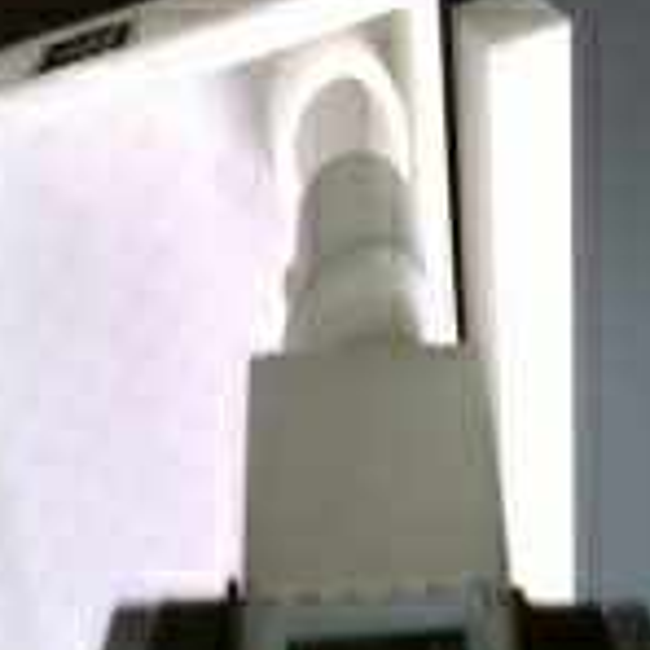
The depth of point 160,340 is 198 millimeters.
From the lens, point 362,15 is about 160 millimeters away.
The camera sees point 94,595 at a depth of 214 millimeters.
Judging by eye, point 81,63 is 155 millimeters from the camera.
The distance from the camera to point 529,559 is 200 millimeters.
Point 217,327 is at a depth of 200 millimeters.
The picture puts point 371,46 at a depth of 172 millimeters.
